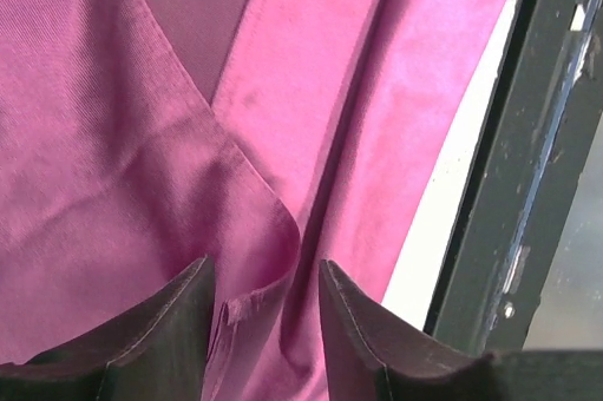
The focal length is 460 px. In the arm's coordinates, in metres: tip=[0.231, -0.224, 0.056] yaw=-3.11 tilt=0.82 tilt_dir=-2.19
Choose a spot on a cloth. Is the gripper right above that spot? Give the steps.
Cloth: pixel (137, 100)
Where the gripper would land: (216, 242)
Error right in the picture ≈ -0.024 m
Error up in the picture ≈ 0.054 m
Picture right, in the arm's axes = (cos(yaw), sin(yaw)) = (cos(-3.11), sin(-3.11)) = (-1.000, -0.032)
Picture up, in the arm's axes = (-sin(yaw), cos(yaw)) = (0.032, -1.000)
Move = error right · picture right + error up · picture up = -0.024 · (-1.000, -0.032) + 0.054 · (0.032, -1.000) = (0.026, -0.053) m
Goal = tip + move = (0.231, -0.224) + (0.026, -0.053) = (0.257, -0.277) m
Length of the move = √(0.026² + (-0.053)²) = 0.059 m
Lined up (within 0.02 m)? 0.059 ≥ 0.02, so no
